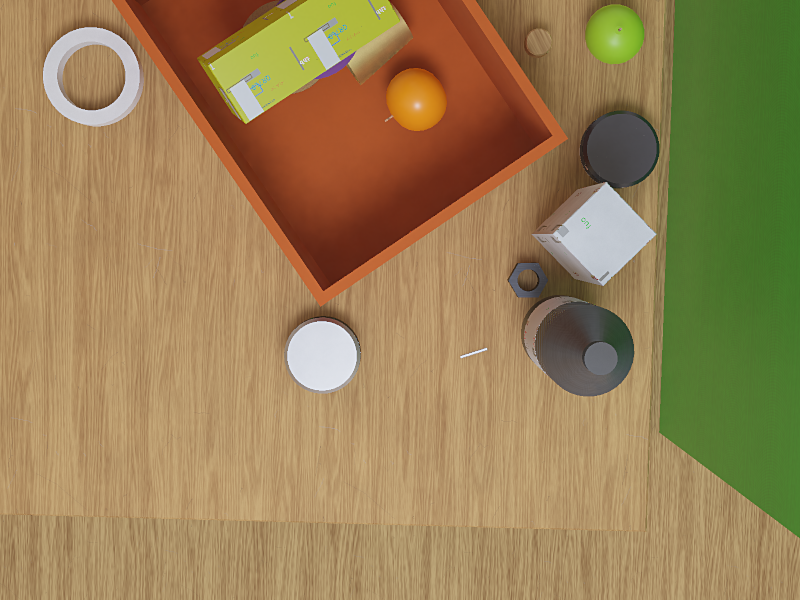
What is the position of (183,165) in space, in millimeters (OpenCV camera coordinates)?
(-244, -152, 1515)

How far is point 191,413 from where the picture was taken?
5.014 ft

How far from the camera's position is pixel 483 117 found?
1.510m

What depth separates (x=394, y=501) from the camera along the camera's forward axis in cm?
153.4

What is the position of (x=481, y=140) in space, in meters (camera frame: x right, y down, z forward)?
(0.092, -0.179, 1.511)

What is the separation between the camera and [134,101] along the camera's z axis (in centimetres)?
149.5

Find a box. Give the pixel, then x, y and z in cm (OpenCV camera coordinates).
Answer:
(594, 234), at (18.9, -6.4, 130.9)

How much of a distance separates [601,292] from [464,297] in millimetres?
155

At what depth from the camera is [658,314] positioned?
2.407 meters

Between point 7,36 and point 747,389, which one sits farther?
point 747,389

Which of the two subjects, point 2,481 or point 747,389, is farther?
point 747,389

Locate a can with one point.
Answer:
(322, 354)

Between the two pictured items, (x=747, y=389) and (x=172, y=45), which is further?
(x=747, y=389)

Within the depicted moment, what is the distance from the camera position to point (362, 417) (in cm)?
152.9

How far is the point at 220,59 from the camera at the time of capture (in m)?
1.302

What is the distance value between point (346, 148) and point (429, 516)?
0.429 meters

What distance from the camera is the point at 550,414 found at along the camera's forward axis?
5.017ft

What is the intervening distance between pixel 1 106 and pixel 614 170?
2.262 feet

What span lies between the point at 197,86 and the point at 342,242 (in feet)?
0.783
